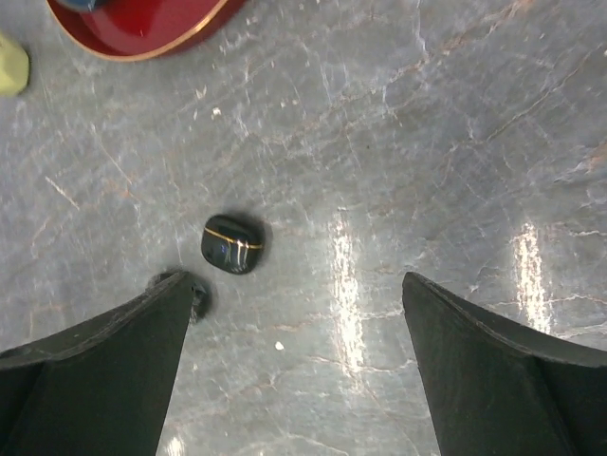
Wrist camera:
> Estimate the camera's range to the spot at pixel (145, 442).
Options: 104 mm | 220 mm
104 mm
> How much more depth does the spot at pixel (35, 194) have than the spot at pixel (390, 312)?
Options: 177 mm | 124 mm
177 mm
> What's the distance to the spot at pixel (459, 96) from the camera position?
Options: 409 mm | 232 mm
232 mm
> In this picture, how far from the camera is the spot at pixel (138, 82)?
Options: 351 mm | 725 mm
351 mm
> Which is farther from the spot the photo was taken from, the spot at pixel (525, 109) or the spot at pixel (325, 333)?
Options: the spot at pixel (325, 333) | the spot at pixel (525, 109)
the spot at pixel (325, 333)
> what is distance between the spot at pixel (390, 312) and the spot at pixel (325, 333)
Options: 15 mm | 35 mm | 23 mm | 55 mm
55 mm
